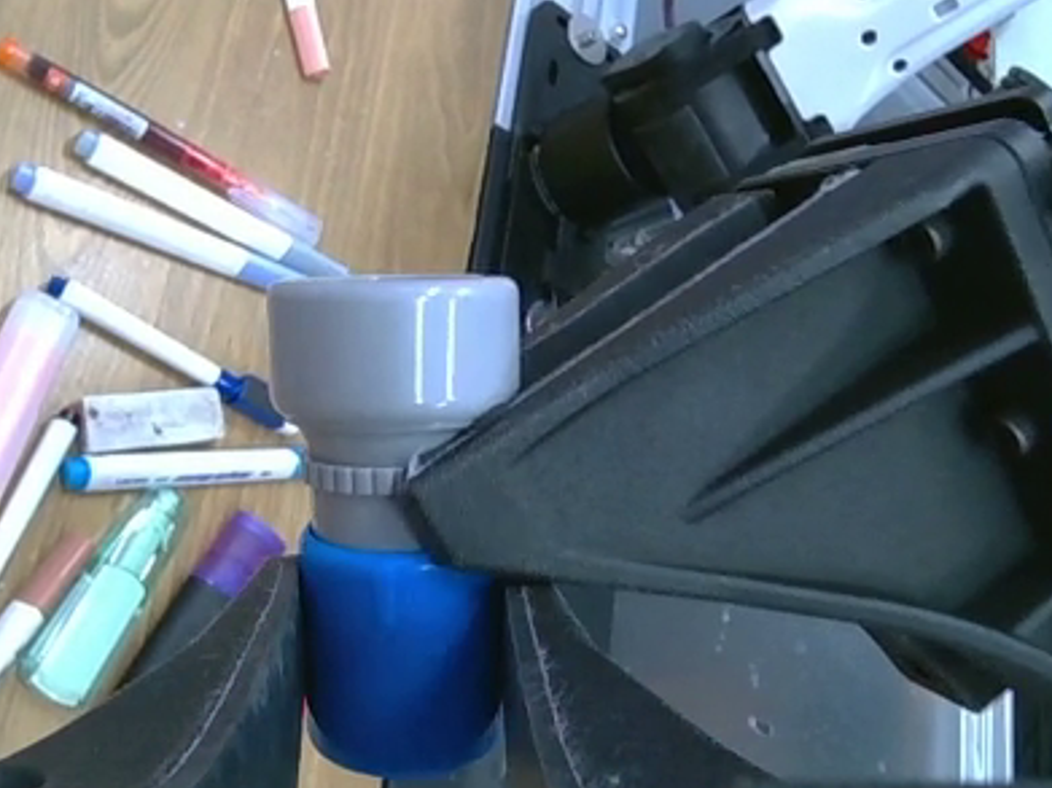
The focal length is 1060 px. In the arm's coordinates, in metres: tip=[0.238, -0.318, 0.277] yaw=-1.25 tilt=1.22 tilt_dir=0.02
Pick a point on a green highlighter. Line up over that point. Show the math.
Green highlighter: pixel (65, 665)
Where the gripper would land: (408, 581)
Offset right in the picture ≈ 0.036 m (as if seen from straight overhead; perspective puts the point's pixel left of the landing spot)
Offset up in the picture ≈ -0.002 m
Picture right, in the arm's axes = (cos(yaw), sin(yaw)) = (cos(-1.25), sin(-1.25)) = (0.315, -0.949)
Picture up, in the arm's axes = (-sin(yaw), cos(yaw)) = (0.949, 0.315)
Move = offset right · picture right + offset up · picture up = 0.036 · (0.315, -0.949) + (-0.002) · (0.949, 0.315) = (0.009, -0.035) m
Goal = tip + move = (0.238, -0.318) + (0.009, -0.035) = (0.247, -0.353) m
Length of the move = √(0.009² + (-0.035)²) = 0.036 m
Already lined up (within 0.02 m)? 0.036 ≥ 0.02, so no
